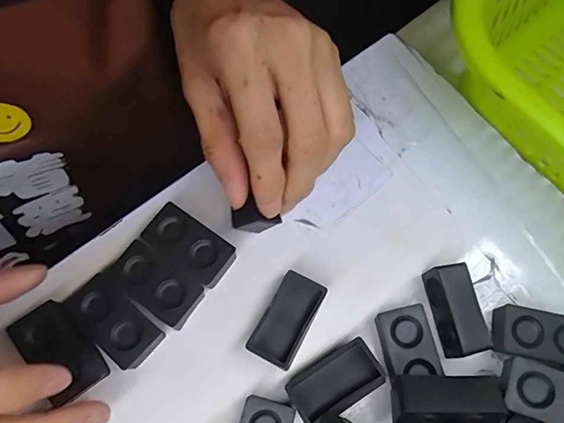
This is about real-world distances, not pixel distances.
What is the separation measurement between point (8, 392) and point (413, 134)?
8.78 inches

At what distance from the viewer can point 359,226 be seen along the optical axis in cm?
24.4

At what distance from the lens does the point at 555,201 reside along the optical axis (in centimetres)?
25.1

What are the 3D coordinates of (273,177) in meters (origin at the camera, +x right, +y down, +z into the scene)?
(-0.004, -0.015, 0.208)

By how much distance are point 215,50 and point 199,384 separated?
15.2 centimetres

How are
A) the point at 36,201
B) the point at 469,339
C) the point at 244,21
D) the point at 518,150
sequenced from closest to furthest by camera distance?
the point at 244,21
the point at 469,339
the point at 518,150
the point at 36,201

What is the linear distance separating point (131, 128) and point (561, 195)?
244mm

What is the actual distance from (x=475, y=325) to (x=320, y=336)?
7.3 cm

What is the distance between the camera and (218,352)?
8.89 inches

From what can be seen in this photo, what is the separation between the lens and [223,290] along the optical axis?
0.770 ft

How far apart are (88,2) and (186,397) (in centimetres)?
18.8

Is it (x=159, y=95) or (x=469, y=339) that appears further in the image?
(x=159, y=95)

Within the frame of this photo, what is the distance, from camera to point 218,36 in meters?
0.187

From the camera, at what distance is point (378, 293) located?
0.768 feet

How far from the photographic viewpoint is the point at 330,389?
8.28 inches

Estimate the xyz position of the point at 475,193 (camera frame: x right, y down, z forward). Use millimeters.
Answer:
(107, -10, 250)

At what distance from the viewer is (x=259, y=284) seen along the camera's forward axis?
0.771 feet

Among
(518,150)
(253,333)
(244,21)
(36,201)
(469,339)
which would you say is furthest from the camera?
(36,201)

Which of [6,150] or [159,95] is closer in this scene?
[6,150]

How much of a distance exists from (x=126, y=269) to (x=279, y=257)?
0.074 metres

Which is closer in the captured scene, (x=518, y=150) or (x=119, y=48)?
(x=119, y=48)

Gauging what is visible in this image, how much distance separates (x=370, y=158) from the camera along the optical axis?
257mm

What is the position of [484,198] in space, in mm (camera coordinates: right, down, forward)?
(112, -7, 250)
